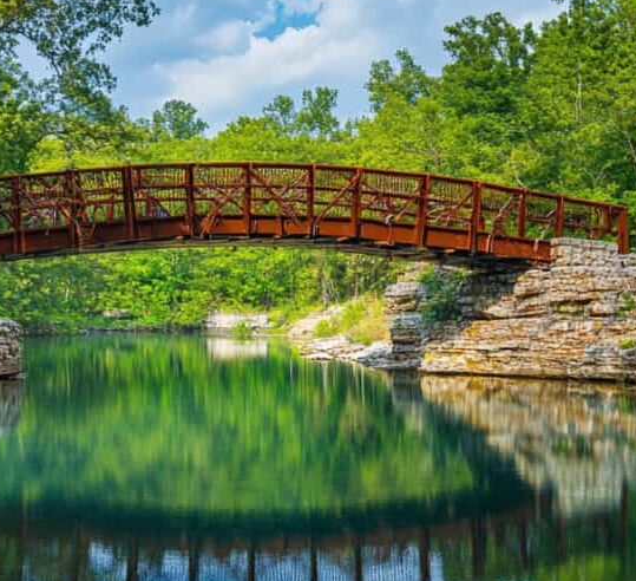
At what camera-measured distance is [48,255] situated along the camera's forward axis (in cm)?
3170

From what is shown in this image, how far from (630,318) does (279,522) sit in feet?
66.0

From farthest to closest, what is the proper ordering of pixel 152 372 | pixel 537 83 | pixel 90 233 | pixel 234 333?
pixel 234 333 > pixel 537 83 > pixel 152 372 > pixel 90 233

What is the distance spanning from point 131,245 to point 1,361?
204 inches

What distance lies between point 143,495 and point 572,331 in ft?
65.8

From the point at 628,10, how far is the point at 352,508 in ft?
142

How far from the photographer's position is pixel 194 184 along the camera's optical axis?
102 ft

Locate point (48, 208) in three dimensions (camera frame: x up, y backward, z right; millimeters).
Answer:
(2397, -30442, -7849)

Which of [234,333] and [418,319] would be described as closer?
[418,319]

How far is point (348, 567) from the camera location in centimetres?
1179

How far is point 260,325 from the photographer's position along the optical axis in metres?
78.2

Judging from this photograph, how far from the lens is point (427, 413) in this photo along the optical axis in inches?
1005

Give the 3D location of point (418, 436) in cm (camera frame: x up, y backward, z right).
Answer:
(-305, -2198, 210)

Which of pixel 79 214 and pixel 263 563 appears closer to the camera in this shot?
pixel 263 563

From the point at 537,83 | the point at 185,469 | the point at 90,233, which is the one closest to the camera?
the point at 185,469

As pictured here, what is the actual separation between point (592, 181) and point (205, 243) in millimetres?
18672

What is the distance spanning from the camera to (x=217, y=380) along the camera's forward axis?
35698mm

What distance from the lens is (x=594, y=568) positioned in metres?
11.7

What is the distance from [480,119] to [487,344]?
902 inches

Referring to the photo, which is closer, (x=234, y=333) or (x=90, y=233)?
(x=90, y=233)

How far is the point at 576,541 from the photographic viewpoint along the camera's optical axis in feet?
42.9

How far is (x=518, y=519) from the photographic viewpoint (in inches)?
567

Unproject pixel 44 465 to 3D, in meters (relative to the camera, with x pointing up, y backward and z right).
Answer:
(-3.03, -17.87, -4.74)
